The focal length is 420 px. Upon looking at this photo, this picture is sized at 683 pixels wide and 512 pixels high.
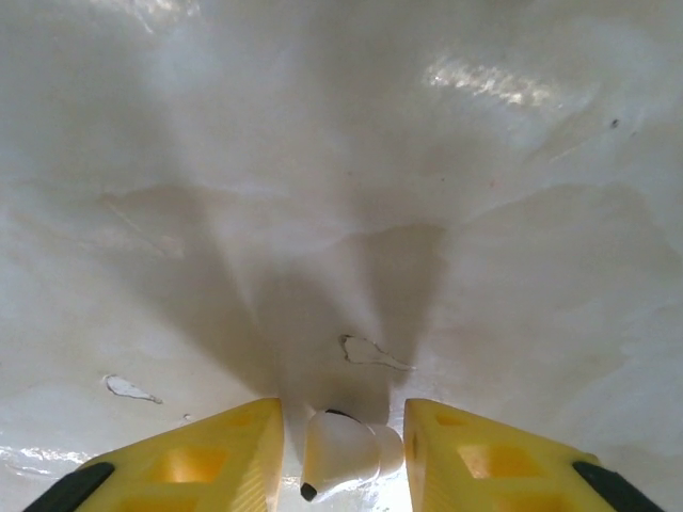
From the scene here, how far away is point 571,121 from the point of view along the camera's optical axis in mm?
64

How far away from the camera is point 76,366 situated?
8.6 centimetres

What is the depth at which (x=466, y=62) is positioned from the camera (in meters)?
0.059

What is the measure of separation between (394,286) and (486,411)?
1.68 inches

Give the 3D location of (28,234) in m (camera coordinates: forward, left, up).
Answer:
(0.071, 0.053, 0.005)

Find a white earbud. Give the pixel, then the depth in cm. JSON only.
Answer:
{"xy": [343, 449], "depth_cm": 8.6}

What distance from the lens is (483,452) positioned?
71 millimetres

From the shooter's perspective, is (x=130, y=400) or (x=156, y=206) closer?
(x=156, y=206)

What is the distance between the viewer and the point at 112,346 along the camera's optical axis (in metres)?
0.084

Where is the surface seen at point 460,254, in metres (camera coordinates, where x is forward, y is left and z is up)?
(0.075, -0.021, 0.001)

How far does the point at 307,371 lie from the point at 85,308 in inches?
1.77

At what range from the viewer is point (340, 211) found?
70 millimetres

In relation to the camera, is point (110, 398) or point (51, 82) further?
point (110, 398)

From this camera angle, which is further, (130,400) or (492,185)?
(130,400)

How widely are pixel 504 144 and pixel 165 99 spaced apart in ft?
0.169

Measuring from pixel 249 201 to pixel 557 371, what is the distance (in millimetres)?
74

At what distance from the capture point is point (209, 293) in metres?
0.078

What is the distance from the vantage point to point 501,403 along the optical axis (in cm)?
9.6
